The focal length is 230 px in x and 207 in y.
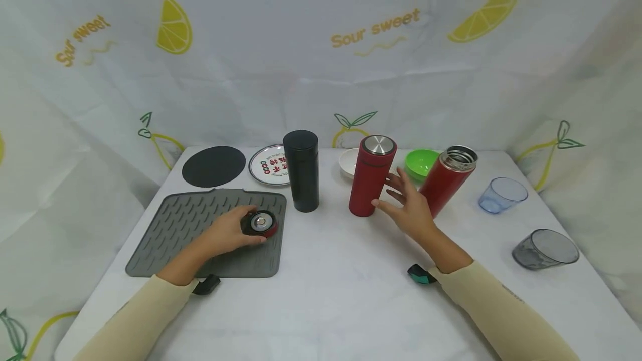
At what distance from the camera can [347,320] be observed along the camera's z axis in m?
0.420

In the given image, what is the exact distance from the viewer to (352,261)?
488 millimetres

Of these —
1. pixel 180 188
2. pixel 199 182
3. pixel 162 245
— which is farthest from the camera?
pixel 199 182

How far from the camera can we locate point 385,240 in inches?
20.41

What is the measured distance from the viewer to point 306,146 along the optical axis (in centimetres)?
42.3

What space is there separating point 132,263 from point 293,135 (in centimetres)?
45.2

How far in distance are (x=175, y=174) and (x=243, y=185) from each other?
20.8 centimetres

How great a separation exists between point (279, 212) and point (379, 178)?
25.7 centimetres

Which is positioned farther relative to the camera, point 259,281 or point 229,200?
point 229,200

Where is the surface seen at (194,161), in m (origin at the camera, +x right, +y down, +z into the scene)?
(-0.464, -0.080, 0.903)

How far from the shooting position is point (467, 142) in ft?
2.318

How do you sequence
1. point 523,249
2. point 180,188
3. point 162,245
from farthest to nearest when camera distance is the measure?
1. point 180,188
2. point 162,245
3. point 523,249

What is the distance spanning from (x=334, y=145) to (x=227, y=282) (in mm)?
485

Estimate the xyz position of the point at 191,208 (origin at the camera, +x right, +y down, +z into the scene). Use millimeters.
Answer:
(-308, 77, 589)

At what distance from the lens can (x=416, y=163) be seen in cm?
62.2

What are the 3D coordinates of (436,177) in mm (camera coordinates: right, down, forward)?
(236, -7, 454)

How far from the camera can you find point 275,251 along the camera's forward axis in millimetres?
509

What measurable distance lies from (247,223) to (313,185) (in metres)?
0.177

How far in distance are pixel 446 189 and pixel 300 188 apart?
11.67 inches

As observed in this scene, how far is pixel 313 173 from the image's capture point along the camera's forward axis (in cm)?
48.9

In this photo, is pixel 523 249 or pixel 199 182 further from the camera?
pixel 199 182

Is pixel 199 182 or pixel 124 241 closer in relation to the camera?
pixel 124 241

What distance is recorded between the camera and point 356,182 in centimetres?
49.2
